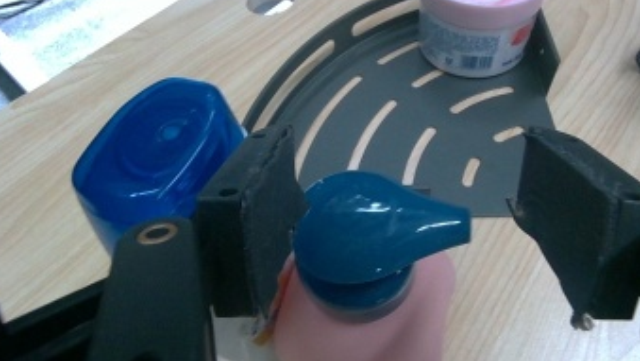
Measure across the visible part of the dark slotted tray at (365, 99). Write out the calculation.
Real size ≈ 20.8 cm
Edge pixels: (277, 71), (551, 119)
Size in pixels = √((551 - 277)² + (119 - 71)²) = 278 px
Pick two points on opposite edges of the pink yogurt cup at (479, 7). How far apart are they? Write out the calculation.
Real size ≈ 8.6 cm
Edge pixels: (421, 7), (540, 7)
Size in pixels = 540 - 421 = 119 px
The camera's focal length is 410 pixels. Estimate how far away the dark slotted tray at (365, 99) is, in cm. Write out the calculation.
Depth = focal length · real size / size in pixels = 410 · 20.8 / 278 = 30.7 cm
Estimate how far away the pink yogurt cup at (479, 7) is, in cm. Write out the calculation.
Depth = focal length · real size / size in pixels = 410 · 8.6 / 119 = 29.6 cm
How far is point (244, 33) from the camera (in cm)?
39.2
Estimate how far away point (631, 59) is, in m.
0.344
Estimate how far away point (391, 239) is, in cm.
10.4
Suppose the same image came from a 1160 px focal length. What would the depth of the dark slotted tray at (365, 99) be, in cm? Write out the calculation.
Depth = focal length · real size / size in pixels = 1160 · 20.8 / 278 = 86.8 cm
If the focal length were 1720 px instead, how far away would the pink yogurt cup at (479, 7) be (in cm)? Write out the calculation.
Depth = focal length · real size / size in pixels = 1720 · 8.6 / 119 = 124.3 cm
